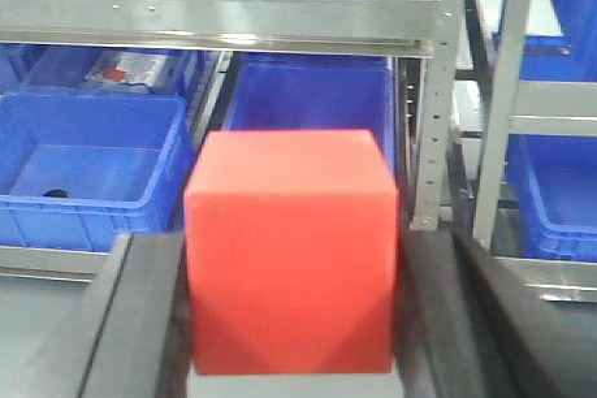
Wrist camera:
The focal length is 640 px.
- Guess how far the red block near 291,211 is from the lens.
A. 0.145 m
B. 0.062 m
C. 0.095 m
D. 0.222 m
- C
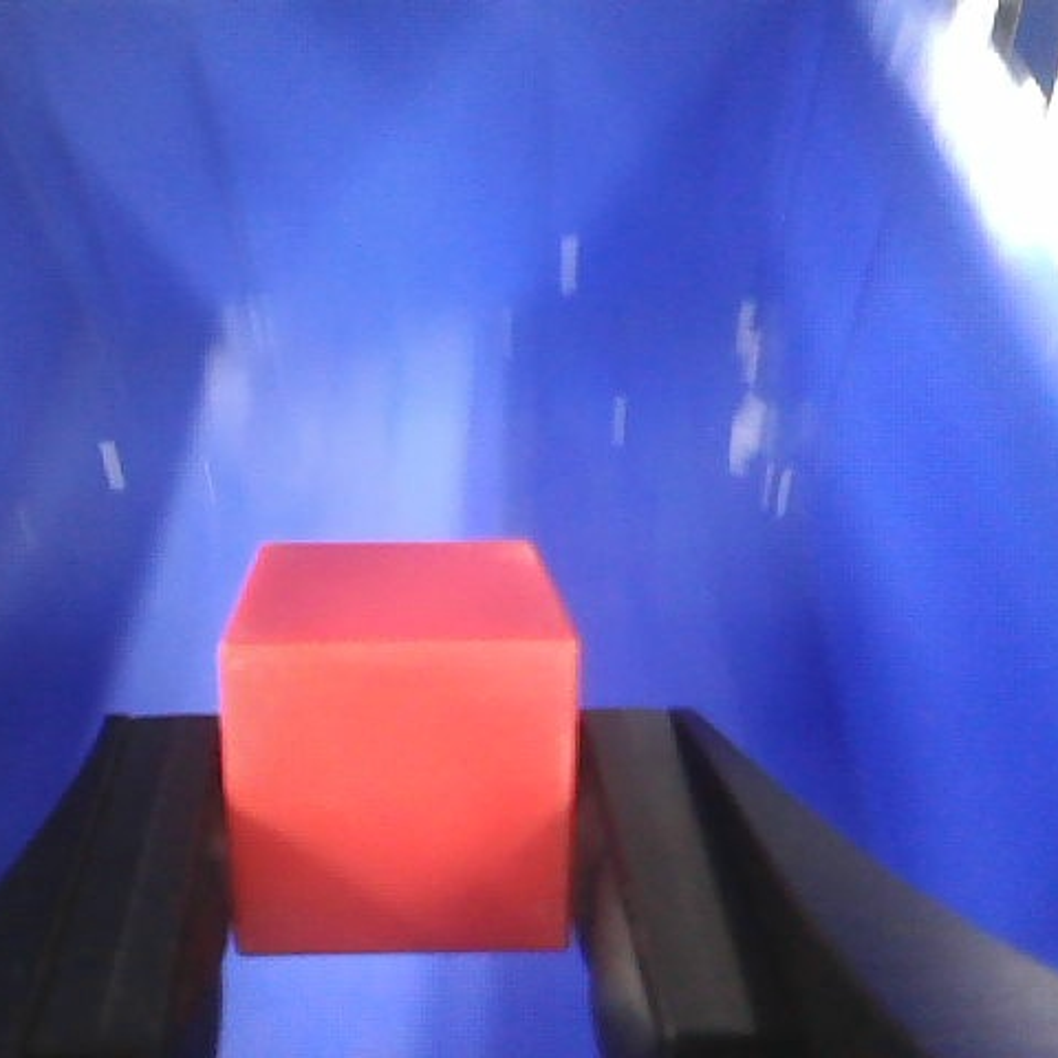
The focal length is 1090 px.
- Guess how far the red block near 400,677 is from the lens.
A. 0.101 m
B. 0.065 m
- A
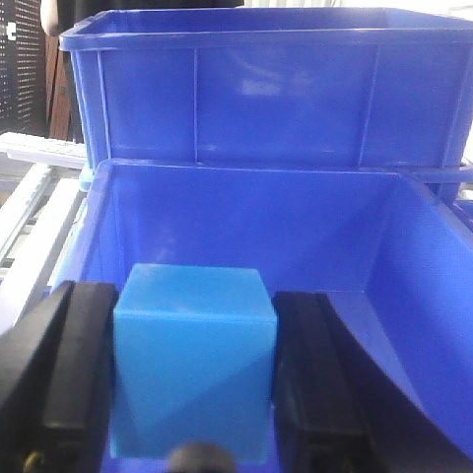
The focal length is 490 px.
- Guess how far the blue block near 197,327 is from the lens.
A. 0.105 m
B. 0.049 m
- A
